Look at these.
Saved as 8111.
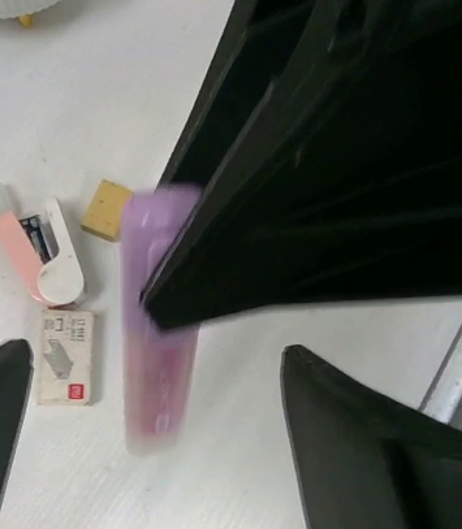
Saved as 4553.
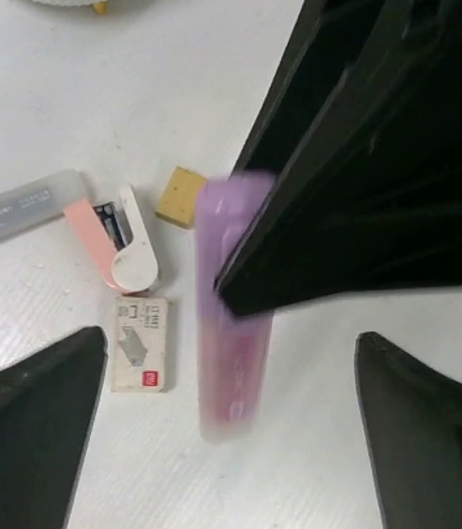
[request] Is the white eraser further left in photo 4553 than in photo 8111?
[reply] no
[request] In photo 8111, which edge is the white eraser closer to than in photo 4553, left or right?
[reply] left
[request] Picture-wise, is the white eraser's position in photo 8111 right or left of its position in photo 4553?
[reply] left
